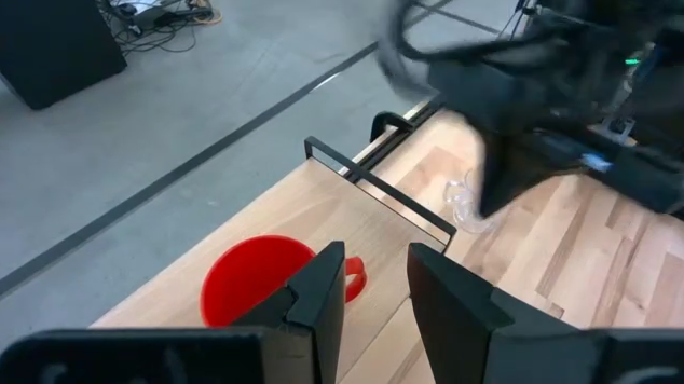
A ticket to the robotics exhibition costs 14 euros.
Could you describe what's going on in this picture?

A pair of black gripper fingers reaches in from the bottom of the view, close to a red mug on a pale surface. Nearby are a black bar-shaped handle and a clear glass item, with a blurry dark piece of equipment at the upper right. Grey flooring and some tangled cables can be seen in the background.

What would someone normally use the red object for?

It's normally used for drinking hot drinks such as coffee or tea.

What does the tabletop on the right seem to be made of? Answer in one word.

Wood

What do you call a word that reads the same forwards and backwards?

A word that reads the same in both directions is called a palindrome.

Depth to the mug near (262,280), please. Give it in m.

0.28

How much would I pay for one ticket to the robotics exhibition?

One ticket would cost you 14 euros.

